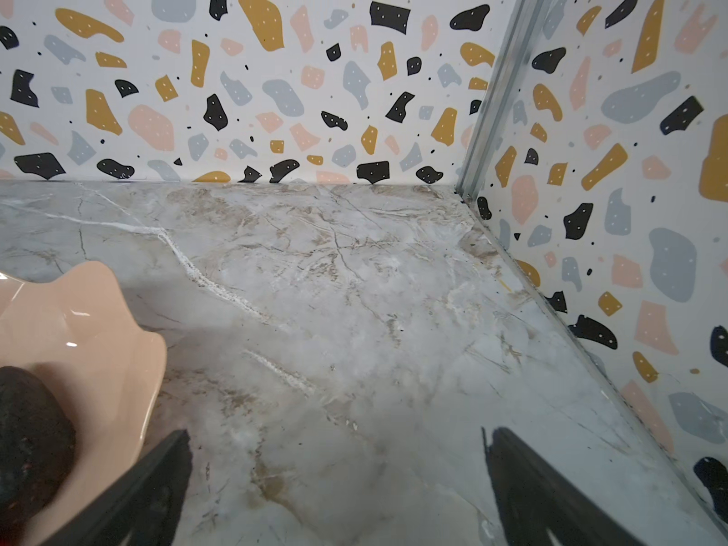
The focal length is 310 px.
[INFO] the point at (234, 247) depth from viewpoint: 34.0 cm
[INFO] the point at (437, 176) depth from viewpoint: 54.9 cm
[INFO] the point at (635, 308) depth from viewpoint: 31.8 cm
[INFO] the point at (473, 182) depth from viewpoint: 54.1 cm
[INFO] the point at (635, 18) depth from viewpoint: 31.4 cm
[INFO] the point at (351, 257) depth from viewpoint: 35.2 cm
